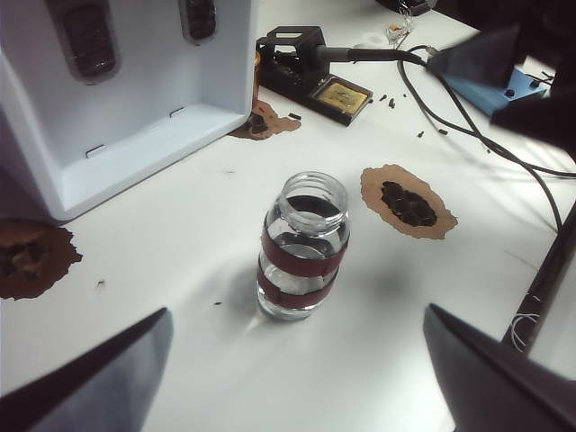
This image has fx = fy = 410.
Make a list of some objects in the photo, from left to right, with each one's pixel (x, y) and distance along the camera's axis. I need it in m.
- brown paper piece: [34, 256]; 0.354 m
- white plastic bin: [73, 141]; 0.381 m
- brown paper piece: [275, 125]; 0.502 m
- clear glass jar: [305, 235]; 0.258 m
- brown paper piece: [372, 179]; 0.461 m

